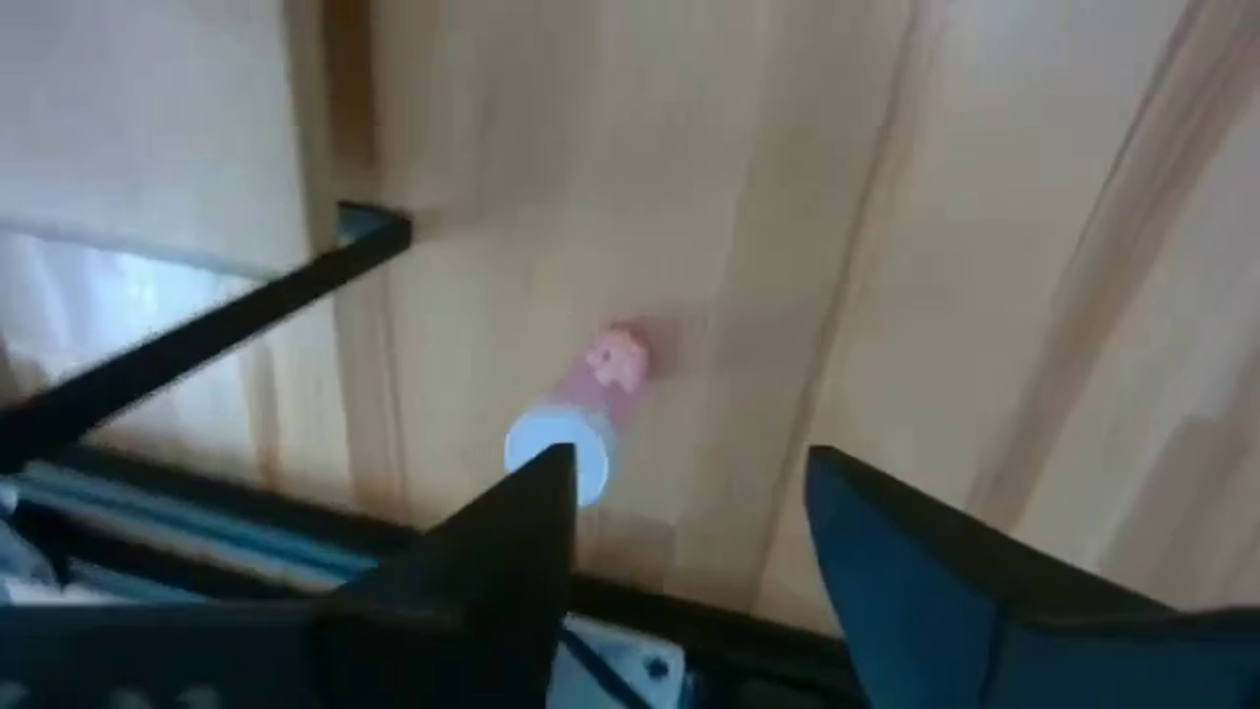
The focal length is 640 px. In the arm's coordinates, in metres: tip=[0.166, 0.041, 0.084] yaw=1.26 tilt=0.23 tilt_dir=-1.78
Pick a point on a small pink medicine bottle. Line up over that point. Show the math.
Small pink medicine bottle: at (587, 410)
Going straight down, the gripper lands at: (740, 315)
Offset right in the image: about -0.032 m
Offset up in the image: about -0.010 m
Image right, in the arm's axes = (cos(yaw), sin(yaw)) = (cos(1.26), sin(1.26)) = (0.306, 0.952)
Image up, in the arm's axes = (-sin(yaw), cos(yaw)) = (-0.952, 0.306)
Move = offset right * image right + offset up * image up = -0.032 * (0.306, 0.952) + (-0.010) * (-0.952, 0.306) = (0.000, -0.034) m
Goal = tip + move = (0.166, 0.041) + (0.000, -0.034) = (0.166, 0.007) m
Distance to move = sqrt(0.000^2 + (-0.034)^2) = 0.034 m
Lined up to begin with (within 0.02 m)? 0.034 >= 0.02, so no
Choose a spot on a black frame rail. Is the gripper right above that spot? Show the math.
Black frame rail: at (197, 345)
Going straight down, the gripper lands at: (740, 315)
Offset right in the image: about -0.099 m
Offset up in the image: about 0.015 m (measured in the arm's xy plane; from this camera angle, the point appears below the landing spot)
Image right, in the arm's axes = (cos(yaw), sin(yaw)) = (cos(1.26), sin(1.26)) = (0.306, 0.952)
Image up, in the arm's axes = (-sin(yaw), cos(yaw)) = (-0.952, 0.306)
Move = offset right * image right + offset up * image up = -0.099 * (0.306, 0.952) + 0.015 * (-0.952, 0.306) = (-0.045, -0.090) m
Goal = tip + move = (0.166, 0.041) + (-0.045, -0.090) = (0.121, -0.049) m
Distance to move = sqrt((-0.045)^2 + (-0.090)^2) = 0.101 m
Lined up (within 0.02 m)? 0.101 >= 0.02, so no
